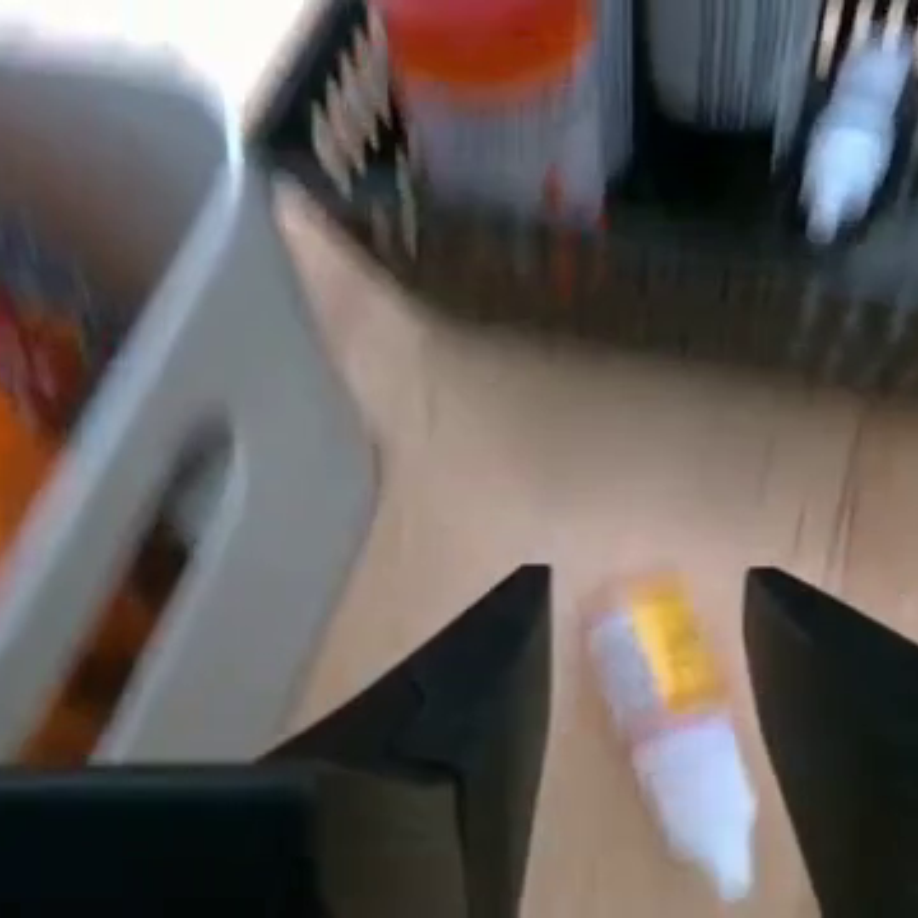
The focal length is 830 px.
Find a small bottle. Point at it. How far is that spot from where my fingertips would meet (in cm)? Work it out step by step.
Where the fingertips would meet: at (654, 610), depth ≈ 11.0 cm
Small bottle: at (654, 661), depth ≈ 15.0 cm
Forward = object depth - fingertip depth = 15.0 - 11.0 = 4.0 cm
Right of the fingertips ≈ 0.4 cm
Down from the fingertips ≈ 1.6 cm
Straight-line distance = √(forward² + right² + down²) = √(4.0² + 0.4² + 1.6²) = 4.3 cm
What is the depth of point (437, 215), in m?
0.144
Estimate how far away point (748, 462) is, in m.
0.165
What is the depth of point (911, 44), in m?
0.188
